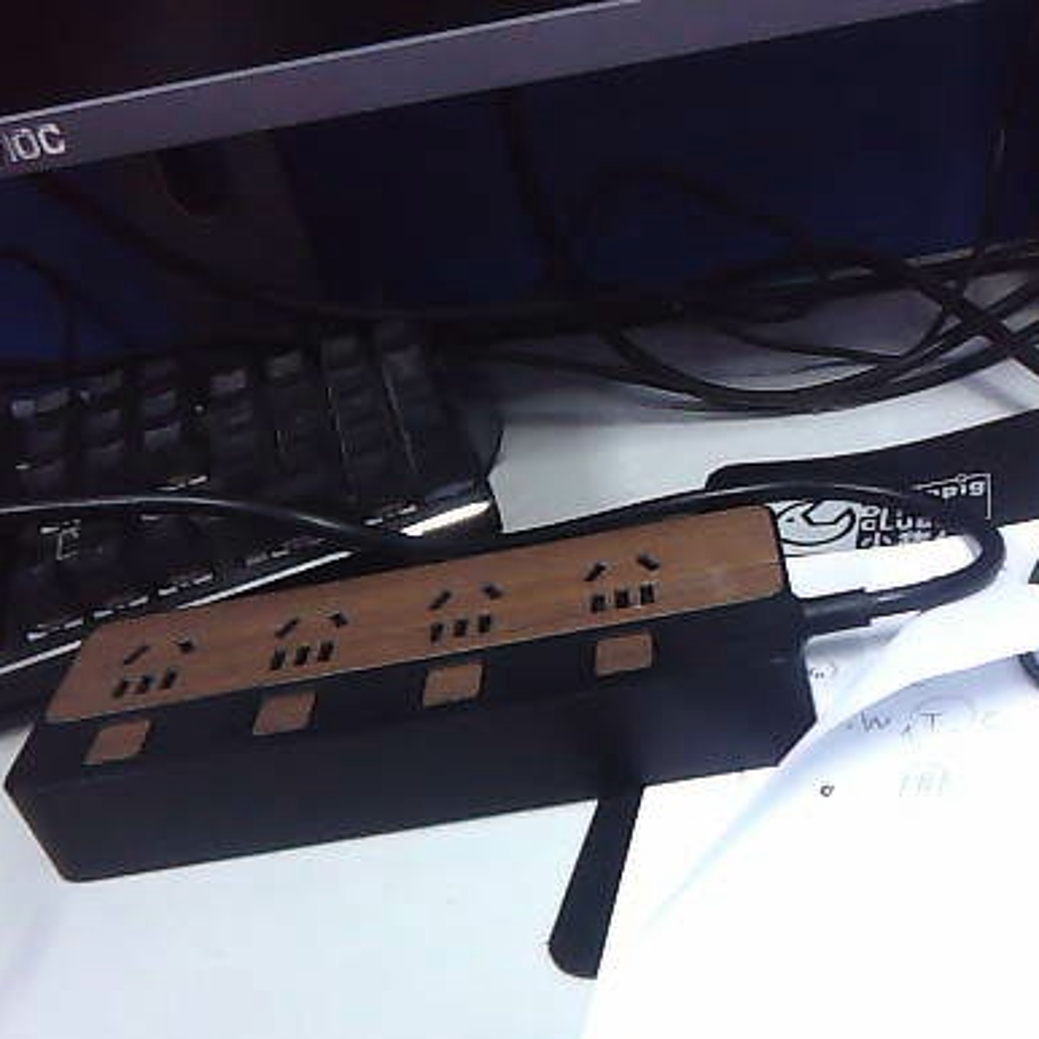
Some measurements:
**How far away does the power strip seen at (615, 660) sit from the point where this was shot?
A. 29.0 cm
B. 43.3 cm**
A

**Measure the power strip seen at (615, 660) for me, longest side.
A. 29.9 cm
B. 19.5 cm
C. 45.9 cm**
B

